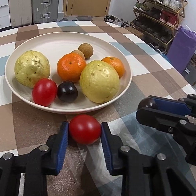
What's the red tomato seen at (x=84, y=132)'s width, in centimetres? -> 3.0 cm
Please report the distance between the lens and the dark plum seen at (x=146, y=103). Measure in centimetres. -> 11.8 cm
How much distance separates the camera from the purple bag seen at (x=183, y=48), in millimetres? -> 904 mm
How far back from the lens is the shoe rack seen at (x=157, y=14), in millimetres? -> 1070 mm
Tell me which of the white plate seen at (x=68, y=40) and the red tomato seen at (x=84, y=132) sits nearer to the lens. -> the red tomato
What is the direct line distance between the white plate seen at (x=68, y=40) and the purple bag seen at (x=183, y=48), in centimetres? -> 130.3 cm
